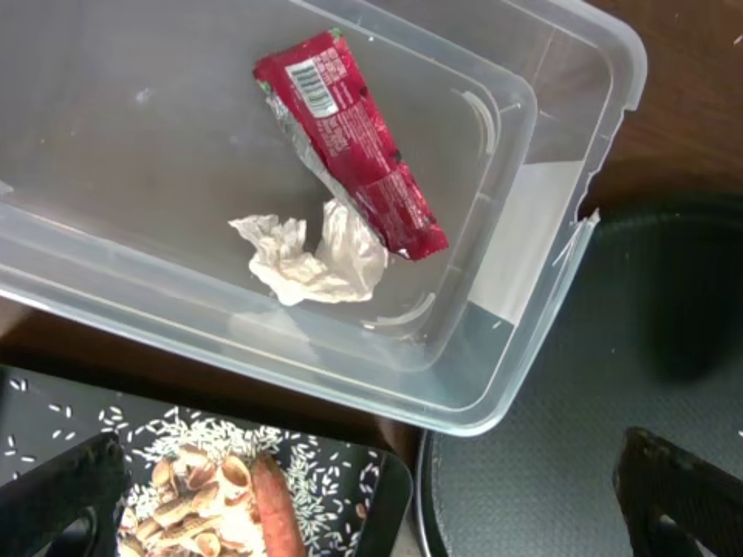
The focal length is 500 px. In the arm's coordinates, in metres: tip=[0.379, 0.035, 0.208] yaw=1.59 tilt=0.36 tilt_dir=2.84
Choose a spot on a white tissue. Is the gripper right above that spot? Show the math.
White tissue: at (332, 277)
Where the gripper would land: (334, 302)
Gap right in the picture ≈ -0.002 m
Gap up in the picture ≈ 0.013 m
Picture right, in the arm's axes = (cos(yaw), sin(yaw)) = (cos(1.59), sin(1.59)) = (-0.019, 1.000)
Picture up, in the arm's axes = (-sin(yaw), cos(yaw)) = (-1.000, -0.019)
Move = gap right × picture right + gap up × picture up = -0.002 × (-0.019, 1.000) + 0.013 × (-1.000, -0.019) = (-0.013, -0.002) m
Target = tip + move = (0.379, 0.035) + (-0.013, -0.002) = (0.366, 0.033) m
Length of the move = √((-0.013)² + (-0.002)²) = 0.013 m
Lined up (within 0.02 m)? 0.013 < 0.02, so yes
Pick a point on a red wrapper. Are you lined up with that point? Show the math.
Red wrapper: at (332, 121)
Where the gripper would land: (334, 302)
Gap right in the picture ≈ -0.002 m
Gap up in the picture ≈ 0.097 m
Picture right, in the arm's axes = (cos(yaw), sin(yaw)) = (cos(1.59), sin(1.59)) = (-0.019, 1.000)
Picture up, in the arm's axes = (-sin(yaw), cos(yaw)) = (-1.000, -0.019)
Move = gap right × picture right + gap up × picture up = -0.002 × (-0.019, 1.000) + 0.097 × (-1.000, -0.019) = (-0.097, -0.004) m
Target = tip + move = (0.379, 0.035) + (-0.097, -0.004) = (0.282, 0.031) m
Length of the move = √((-0.097)² + (-0.004)²) = 0.097 m
Lined up (within 0.02 m)? 0.097 ≥ 0.02, so no
